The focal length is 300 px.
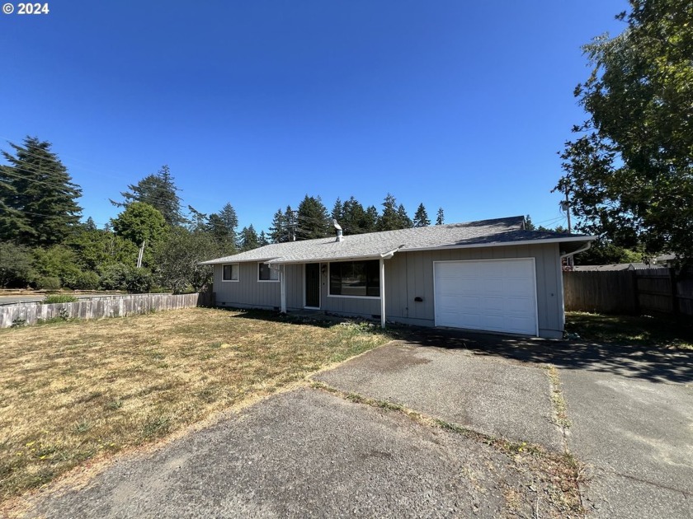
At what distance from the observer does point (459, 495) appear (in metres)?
2.11

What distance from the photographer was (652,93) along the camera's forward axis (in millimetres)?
8211

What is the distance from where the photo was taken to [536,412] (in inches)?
135

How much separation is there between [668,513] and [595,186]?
450 inches

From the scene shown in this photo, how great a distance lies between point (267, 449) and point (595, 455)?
2.88m

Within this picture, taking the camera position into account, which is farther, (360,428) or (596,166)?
(596,166)

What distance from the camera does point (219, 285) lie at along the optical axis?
615 inches

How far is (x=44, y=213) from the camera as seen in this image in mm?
32000

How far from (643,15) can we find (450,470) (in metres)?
13.0

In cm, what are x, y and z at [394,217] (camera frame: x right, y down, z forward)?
(717, -619, 4394)

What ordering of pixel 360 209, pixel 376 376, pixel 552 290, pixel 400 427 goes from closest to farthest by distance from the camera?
pixel 400 427 → pixel 376 376 → pixel 552 290 → pixel 360 209

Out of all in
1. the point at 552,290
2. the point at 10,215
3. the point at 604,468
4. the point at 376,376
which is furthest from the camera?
the point at 10,215

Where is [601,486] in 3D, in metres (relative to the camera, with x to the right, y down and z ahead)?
(1.89, 1.68, 2.19)

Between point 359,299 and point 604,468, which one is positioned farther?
point 359,299

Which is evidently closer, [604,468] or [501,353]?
[604,468]

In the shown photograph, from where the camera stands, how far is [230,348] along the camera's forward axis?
6602mm

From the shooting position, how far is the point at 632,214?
10.1 meters

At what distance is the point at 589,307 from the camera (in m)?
12.6

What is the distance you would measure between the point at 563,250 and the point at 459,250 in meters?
2.61

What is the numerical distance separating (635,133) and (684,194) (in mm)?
2567

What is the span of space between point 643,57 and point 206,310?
1784 cm

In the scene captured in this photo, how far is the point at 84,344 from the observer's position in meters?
7.01

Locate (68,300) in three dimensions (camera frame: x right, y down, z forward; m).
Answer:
(-10.74, 1.58, 11.45)
